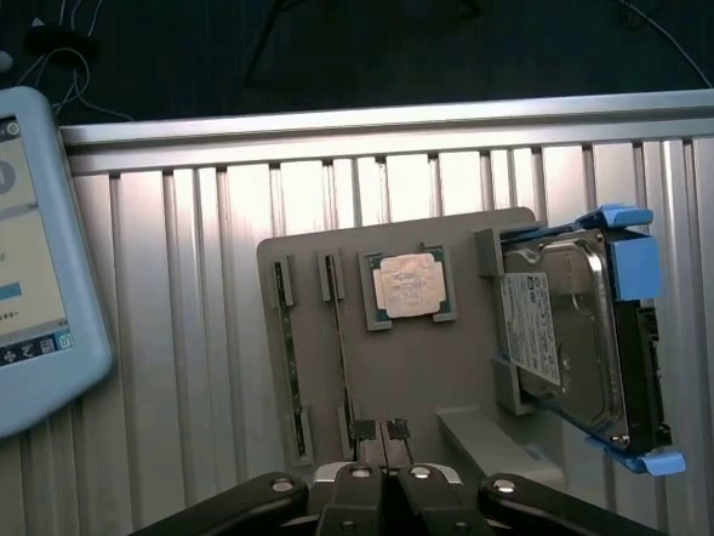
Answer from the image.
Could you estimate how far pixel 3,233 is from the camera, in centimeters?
31.8 cm

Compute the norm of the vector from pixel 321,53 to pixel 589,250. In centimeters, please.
112.3 cm

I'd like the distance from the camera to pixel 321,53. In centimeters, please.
119.0 cm

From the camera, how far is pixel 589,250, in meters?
0.217 m

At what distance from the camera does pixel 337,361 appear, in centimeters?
34.7 cm

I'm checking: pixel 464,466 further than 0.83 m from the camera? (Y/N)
N

